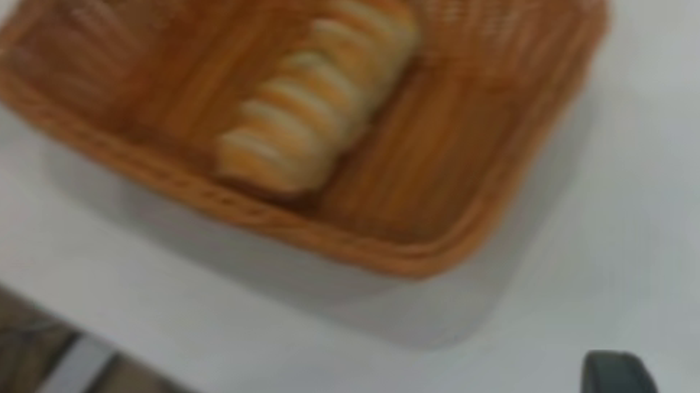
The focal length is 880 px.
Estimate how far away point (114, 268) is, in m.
0.497
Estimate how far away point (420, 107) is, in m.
0.520
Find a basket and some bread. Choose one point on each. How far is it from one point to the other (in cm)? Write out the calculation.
Basket: at (528, 58), depth ≈ 50.2 cm
Bread: at (318, 94), depth ≈ 47.1 cm
Gap across the image ≈ 11.9 cm
Depth gap = 50.2 − 47.1 = 3.1 cm
Total distance = √(gap across the image² + depth gap²) = √(11.9² + 3.1²) = 12.3 cm
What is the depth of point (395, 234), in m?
0.480
